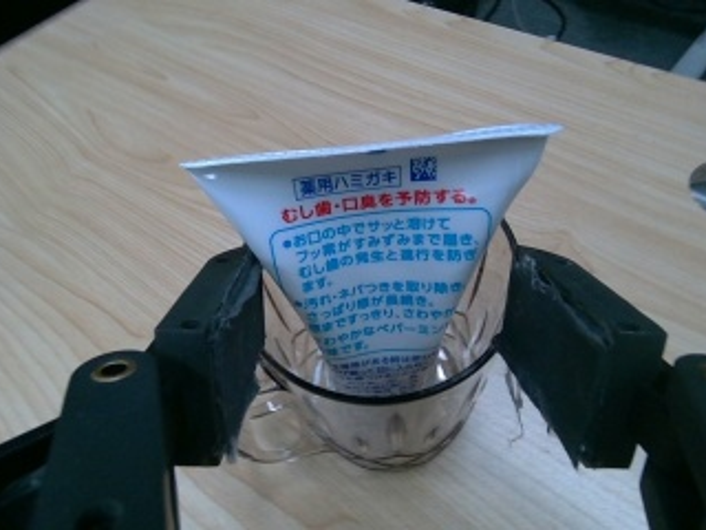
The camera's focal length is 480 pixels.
Prompt: What's the z-distance of the white toothpaste tube at (380, 252) from the camera, in centimeters?
Response: 8.4 centimeters

Prompt: What's the z-distance of pixel (212, 29) from the camera, in centimeters?
Response: 40.0 centimeters

Prompt: What's the z-distance of pixel (457, 126) from the camera, in centimeters?
Response: 30.4 centimeters

